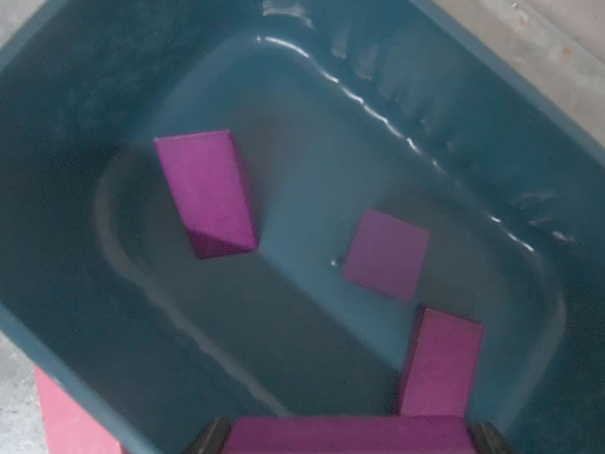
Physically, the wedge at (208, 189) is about 0.054 metres in length.
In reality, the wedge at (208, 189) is 0.031 metres wide.
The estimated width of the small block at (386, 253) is 0.032 metres.
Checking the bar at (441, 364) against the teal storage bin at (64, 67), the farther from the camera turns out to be the bar.
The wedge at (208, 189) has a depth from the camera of 0.161 metres.
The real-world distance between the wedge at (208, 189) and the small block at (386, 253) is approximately 0.081 metres.
